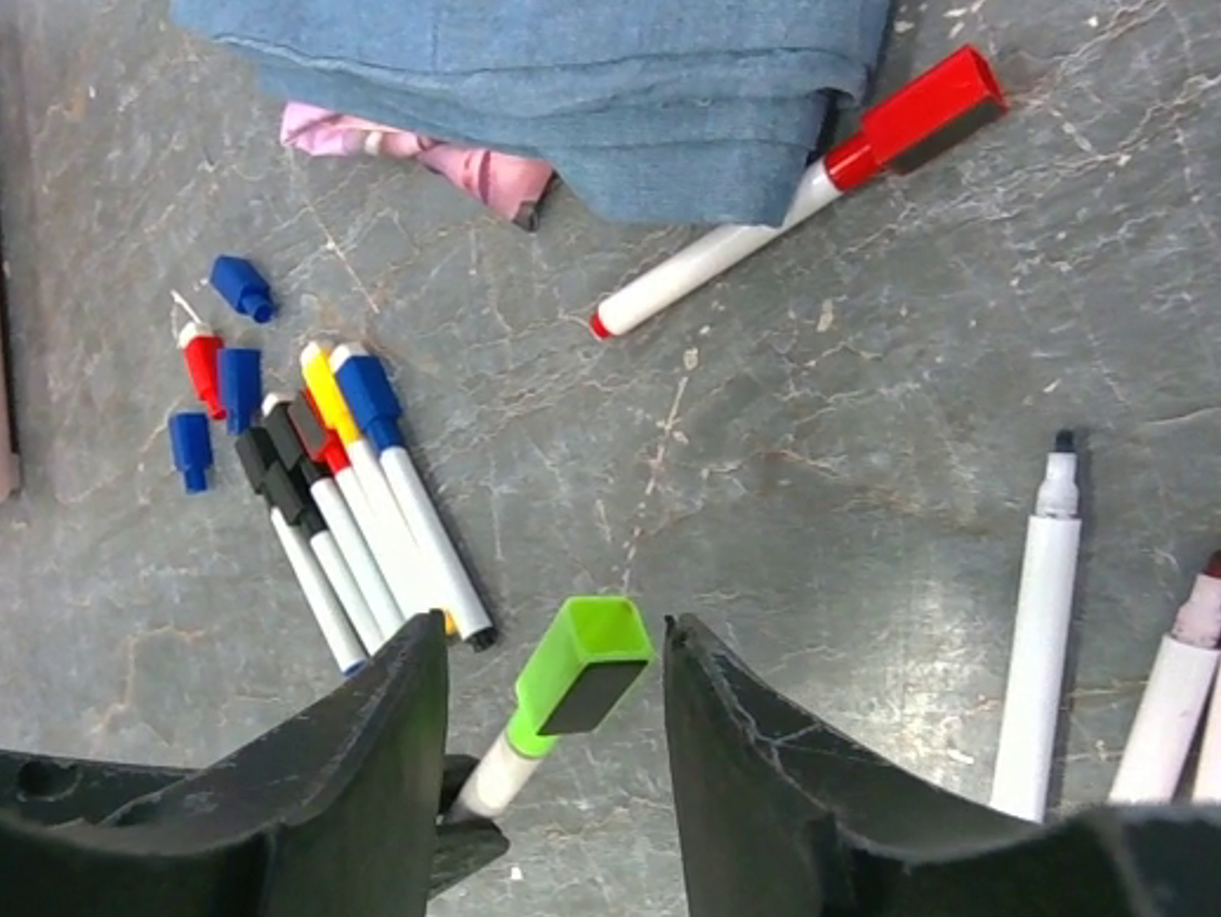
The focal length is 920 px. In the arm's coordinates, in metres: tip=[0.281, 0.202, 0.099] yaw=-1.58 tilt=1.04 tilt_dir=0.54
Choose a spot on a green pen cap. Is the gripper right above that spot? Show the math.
Green pen cap: at (595, 649)
Where the gripper would land: (554, 644)
Offset right in the picture ≈ 0.014 m
Offset up in the picture ≈ 0.001 m
Picture right, in the arm's axes = (cos(yaw), sin(yaw)) = (cos(-1.58), sin(-1.58)) = (-0.009, -1.000)
Picture up, in the arm's axes = (-sin(yaw), cos(yaw)) = (1.000, -0.009)
Move = offset right · picture right + offset up · picture up = 0.014 · (-0.009, -1.000) + 0.001 · (1.000, -0.009) = (0.001, -0.014) m
New position = tip + move = (0.281, 0.202) + (0.001, -0.014) = (0.282, 0.188) m
Distance to move = √(0.001² + (-0.014)²) = 0.014 m
Lined up (within 0.02 m)? 0.014 < 0.02, so yes
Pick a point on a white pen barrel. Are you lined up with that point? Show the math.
White pen barrel: at (1182, 677)
Where the gripper would land: (554, 644)
Offset right in the picture ≈ 0.075 m
Offset up in the picture ≈ -0.008 m
Picture right, in the arm's axes = (cos(yaw), sin(yaw)) = (cos(-1.58), sin(-1.58)) = (-0.009, -1.000)
Picture up, in the arm's axes = (-sin(yaw), cos(yaw)) = (1.000, -0.009)
Move = offset right · picture right + offset up · picture up = 0.075 · (-0.009, -1.000) + (-0.008) · (1.000, -0.009) = (-0.009, -0.075) m
New position = tip + move = (0.281, 0.202) + (-0.009, -0.075) = (0.272, 0.127) m
Distance to move = √((-0.009)² + (-0.075)²) = 0.076 m
Lined up (within 0.02 m)? 0.076 ≥ 0.02, so no
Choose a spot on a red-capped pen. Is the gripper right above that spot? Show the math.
Red-capped pen: at (920, 123)
Where the gripper would land: (554, 644)
Offset right in the picture ≈ 0.031 m
Offset up in the picture ≈ 0.095 m
Picture right, in the arm's axes = (cos(yaw), sin(yaw)) = (cos(-1.58), sin(-1.58)) = (-0.009, -1.000)
Picture up, in the arm's axes = (-sin(yaw), cos(yaw)) = (1.000, -0.009)
Move = offset right · picture right + offset up · picture up = 0.031 · (-0.009, -1.000) + 0.095 · (1.000, -0.009) = (0.095, -0.032) m
New position = tip + move = (0.281, 0.202) + (0.095, -0.032) = (0.376, 0.170) m
Distance to move = √(0.095² + (-0.032)²) = 0.100 m
Lined up (within 0.02 m)? 0.100 ≥ 0.02, so no
